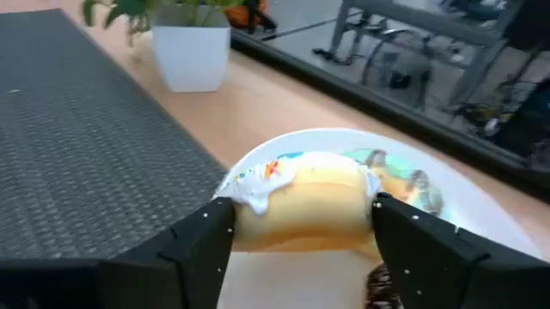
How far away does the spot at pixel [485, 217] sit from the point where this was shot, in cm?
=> 18.9 centimetres
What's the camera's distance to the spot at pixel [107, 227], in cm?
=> 16.8 centimetres
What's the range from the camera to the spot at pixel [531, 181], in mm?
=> 238 millimetres
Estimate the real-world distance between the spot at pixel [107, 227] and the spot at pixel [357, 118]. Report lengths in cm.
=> 24.8 centimetres
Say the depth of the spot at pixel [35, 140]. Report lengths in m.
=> 0.212 metres
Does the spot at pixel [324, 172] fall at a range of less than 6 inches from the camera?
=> Yep
